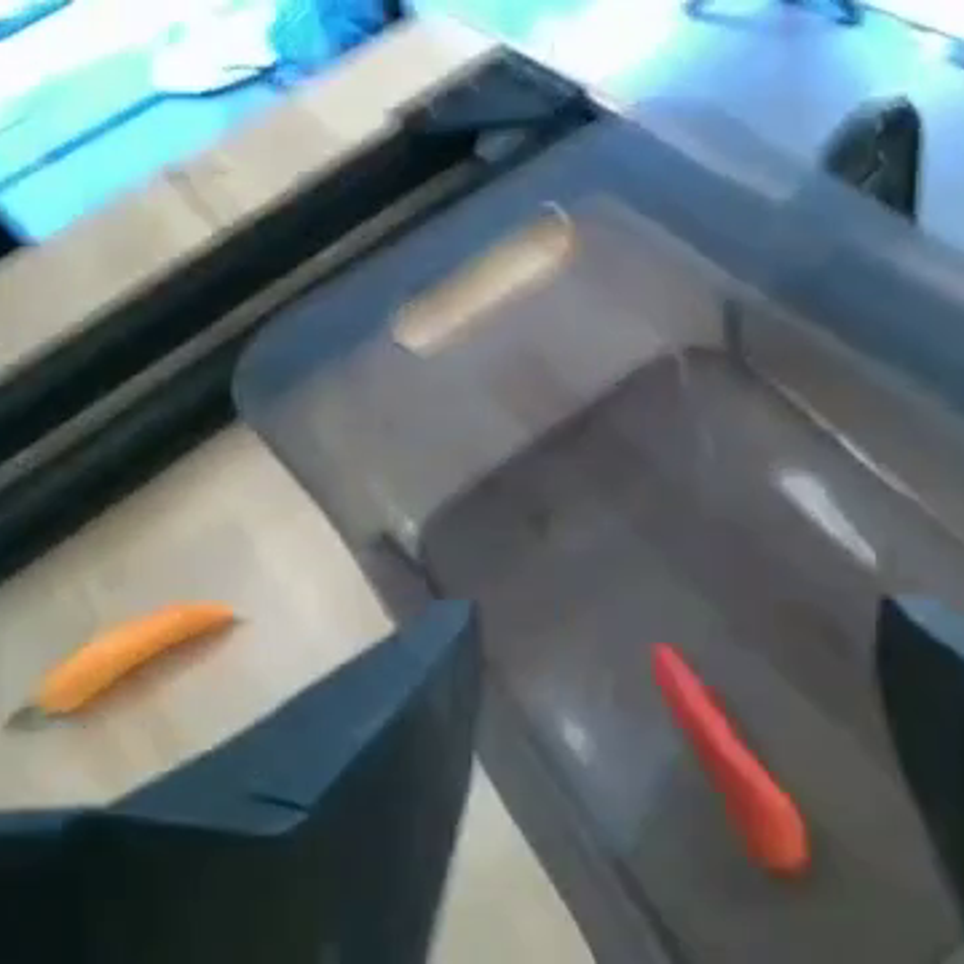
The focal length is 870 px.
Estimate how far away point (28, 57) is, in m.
2.324
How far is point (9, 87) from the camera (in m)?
2.238
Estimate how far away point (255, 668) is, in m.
0.256
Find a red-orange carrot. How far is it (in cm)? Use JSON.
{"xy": [724, 764], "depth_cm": 20.7}
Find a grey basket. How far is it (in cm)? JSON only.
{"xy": [571, 536], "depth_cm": 25.8}
